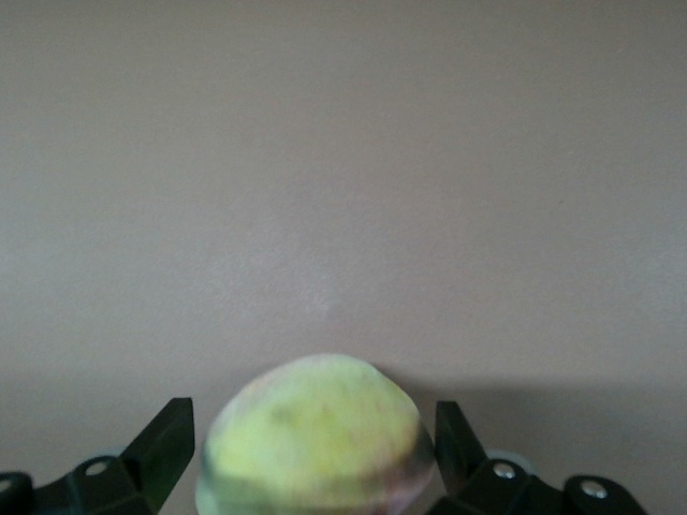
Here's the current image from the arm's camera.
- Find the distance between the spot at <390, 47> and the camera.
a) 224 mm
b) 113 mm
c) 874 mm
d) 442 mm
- a) 224 mm
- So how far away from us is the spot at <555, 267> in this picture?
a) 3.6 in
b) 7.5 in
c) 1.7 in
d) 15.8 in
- b) 7.5 in
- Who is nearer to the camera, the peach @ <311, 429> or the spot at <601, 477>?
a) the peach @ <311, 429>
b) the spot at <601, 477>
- b) the spot at <601, 477>
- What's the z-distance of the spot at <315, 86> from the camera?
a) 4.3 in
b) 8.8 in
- b) 8.8 in
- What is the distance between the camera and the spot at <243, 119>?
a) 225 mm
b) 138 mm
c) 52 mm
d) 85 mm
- a) 225 mm
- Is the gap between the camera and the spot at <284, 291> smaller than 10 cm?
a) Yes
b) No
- b) No
